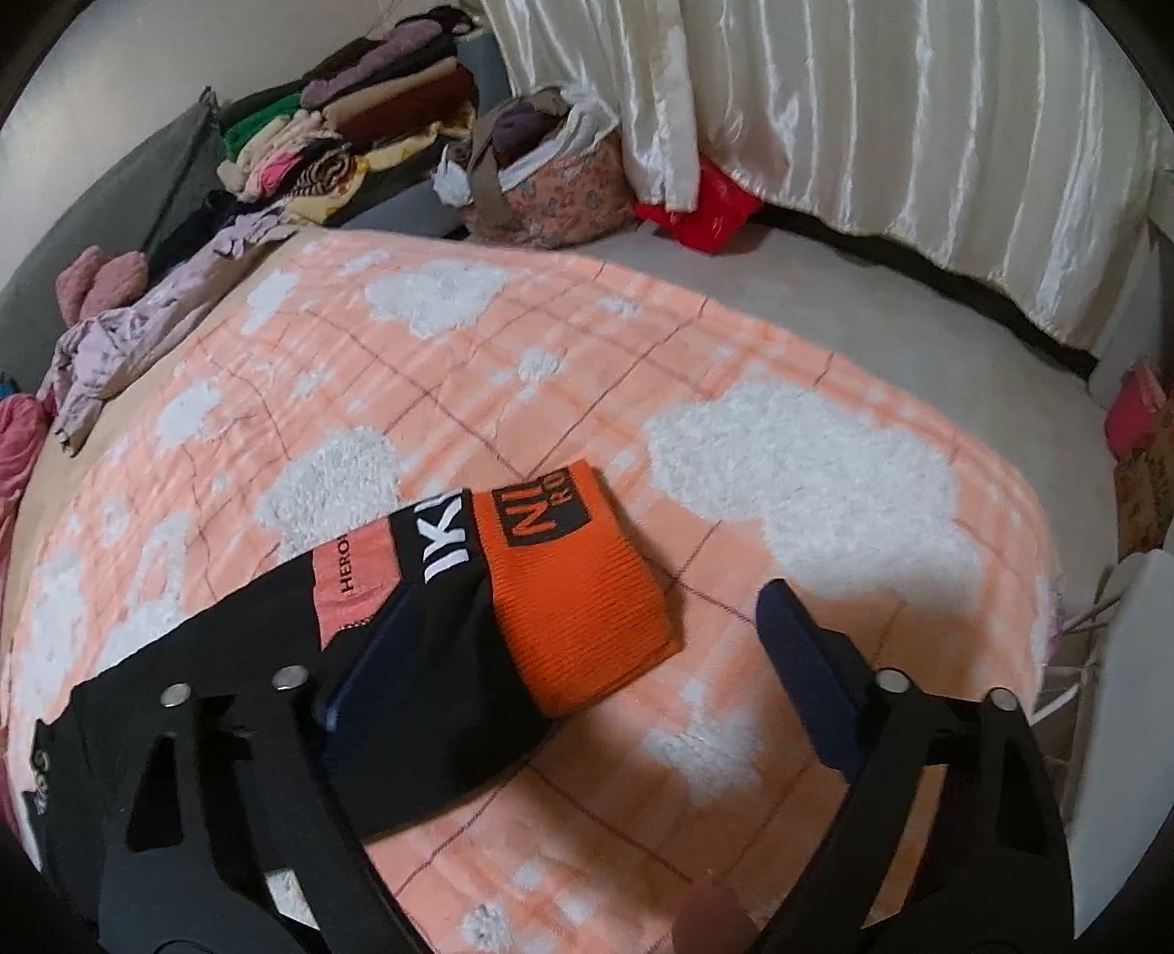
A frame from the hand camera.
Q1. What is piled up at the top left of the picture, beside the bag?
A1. Folded clothes and fabrics

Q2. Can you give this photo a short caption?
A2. Gripper over a folded garment on a bed

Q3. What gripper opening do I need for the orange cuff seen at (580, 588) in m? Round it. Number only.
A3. 0.05

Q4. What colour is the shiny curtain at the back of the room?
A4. Cream or off-white

